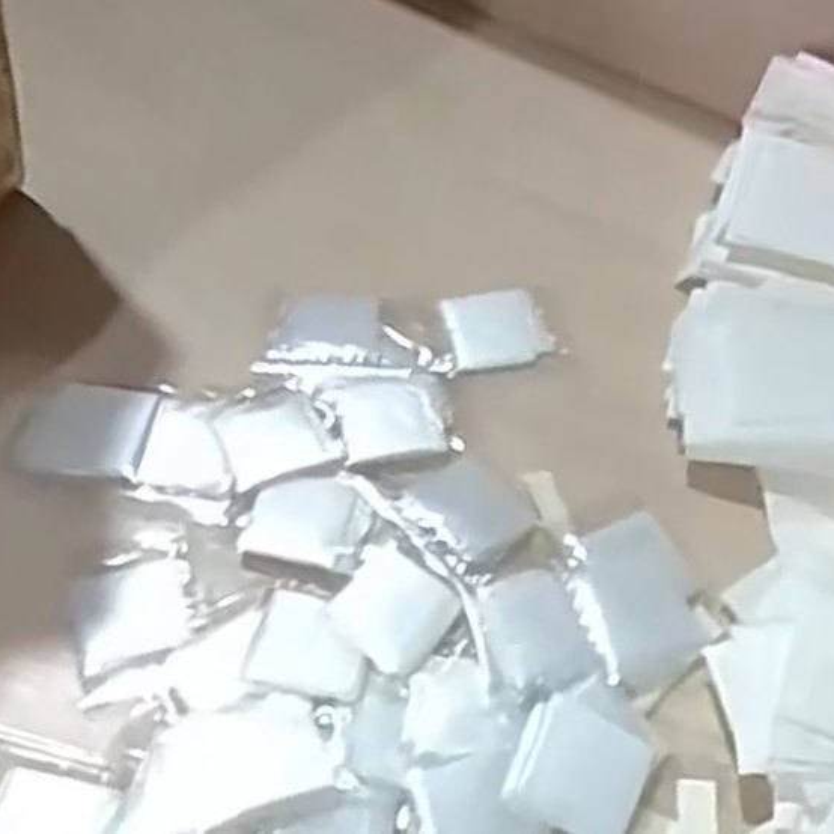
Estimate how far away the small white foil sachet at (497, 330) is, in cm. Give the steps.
Opposite edges: (450, 355), (557, 340)
True size ~ 4.6 cm
Size in pixels = sqrt((557 - 450)**2 + (355 - 340)**2) = 108 px
Focal length ~ 1190 px
Distance from the camera = focal length * true size / size in pixels = 1190 * 4.6 / 108 = 50.7 cm
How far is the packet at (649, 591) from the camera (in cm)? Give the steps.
Opposite edges: (598, 529), (671, 682)
True size ~ 6.3 cm
Size in pixels = sqrt((671 - 598)**2 + (682 - 529)**2) = 170 px
Distance from the camera = focal length * true size / size in pixels = 1190 * 6.3 / 170 = 44.1 cm
